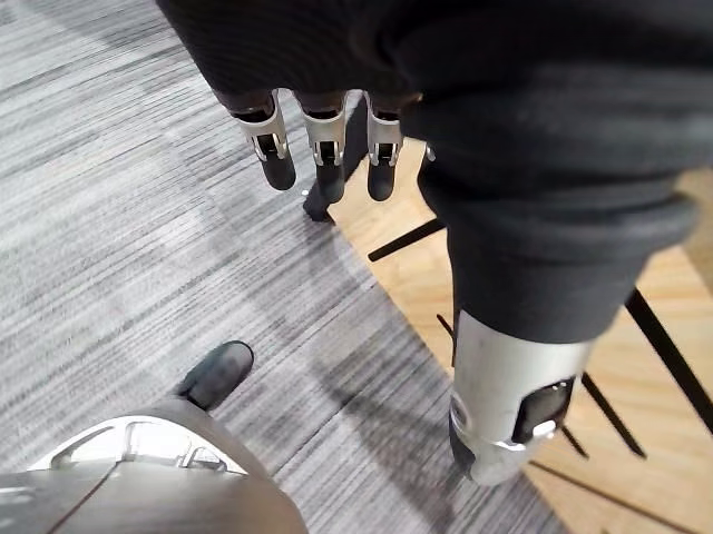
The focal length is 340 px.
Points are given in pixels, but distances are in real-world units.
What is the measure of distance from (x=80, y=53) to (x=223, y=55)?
2.635 ft

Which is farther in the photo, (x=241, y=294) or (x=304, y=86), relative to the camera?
(x=241, y=294)

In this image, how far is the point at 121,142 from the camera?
59.2cm

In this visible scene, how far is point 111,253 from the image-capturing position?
1.809 ft

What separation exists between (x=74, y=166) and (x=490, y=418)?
74.4cm

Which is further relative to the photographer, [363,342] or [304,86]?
[363,342]

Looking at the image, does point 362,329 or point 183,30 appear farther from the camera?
point 362,329

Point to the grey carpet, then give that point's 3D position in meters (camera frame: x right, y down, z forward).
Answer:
(133, 224), at (-0.391, -0.090, 0.568)

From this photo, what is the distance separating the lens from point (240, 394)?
56.0 cm

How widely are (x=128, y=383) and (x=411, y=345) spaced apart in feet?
1.556

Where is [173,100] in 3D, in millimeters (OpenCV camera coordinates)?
(-356, -327, 625)

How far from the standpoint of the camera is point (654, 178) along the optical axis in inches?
2.04

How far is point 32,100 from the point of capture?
0.580 m

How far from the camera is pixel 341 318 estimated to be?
628 millimetres

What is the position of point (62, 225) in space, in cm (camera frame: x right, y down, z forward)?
(-49.0, -8.4, 54.5)

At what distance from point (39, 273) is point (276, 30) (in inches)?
26.21

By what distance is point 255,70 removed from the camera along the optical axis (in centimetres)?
8.3

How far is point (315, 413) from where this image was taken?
589 mm
